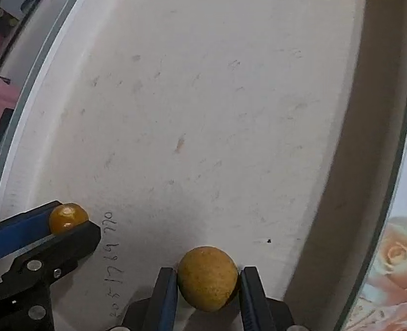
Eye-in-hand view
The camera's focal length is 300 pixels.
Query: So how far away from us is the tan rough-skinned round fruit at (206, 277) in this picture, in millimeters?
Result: The depth is 106 millimeters.
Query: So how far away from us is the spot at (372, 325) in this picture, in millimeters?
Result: The depth is 103 millimeters.
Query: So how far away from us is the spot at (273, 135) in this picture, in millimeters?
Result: The depth is 134 millimeters.
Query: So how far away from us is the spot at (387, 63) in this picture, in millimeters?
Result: The depth is 121 millimeters.
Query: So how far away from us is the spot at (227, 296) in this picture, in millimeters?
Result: The depth is 108 millimeters.
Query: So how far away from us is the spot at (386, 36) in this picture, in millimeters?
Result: The depth is 123 millimeters.
